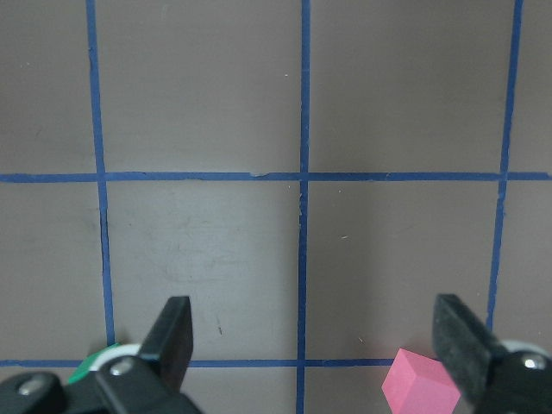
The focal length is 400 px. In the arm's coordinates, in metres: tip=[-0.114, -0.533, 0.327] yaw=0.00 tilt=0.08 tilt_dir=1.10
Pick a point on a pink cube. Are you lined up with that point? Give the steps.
Pink cube: pixel (418, 385)
Spot straight below the gripper: (288, 202)
Gap right in the image: about 0.141 m
Gap up in the image: about -0.202 m
Image right, in the arm's axes = (cos(yaw), sin(yaw)) = (cos(0.00), sin(0.00)) = (1.000, 0.000)
Image up, in the arm's axes = (-sin(yaw), cos(yaw)) = (0.000, 1.000)
Move = gap right * image right + gap up * image up = 0.141 * (1.000, 0.000) + (-0.202) * (0.000, 1.000) = (0.141, -0.202) m
New position = tip + move = (-0.114, -0.533) + (0.141, -0.202) = (0.027, -0.735) m
Length of the move = sqrt(0.141^2 + (-0.202)^2) = 0.246 m
Lined up (within 0.02 m)? 0.246 >= 0.02, so no
